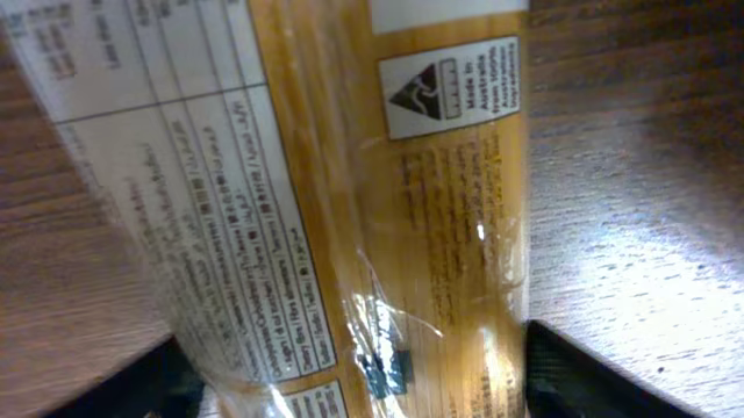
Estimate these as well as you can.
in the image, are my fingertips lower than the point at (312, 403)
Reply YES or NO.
NO
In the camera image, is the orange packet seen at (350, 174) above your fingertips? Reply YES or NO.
YES
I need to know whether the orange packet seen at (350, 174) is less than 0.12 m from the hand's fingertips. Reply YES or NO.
YES
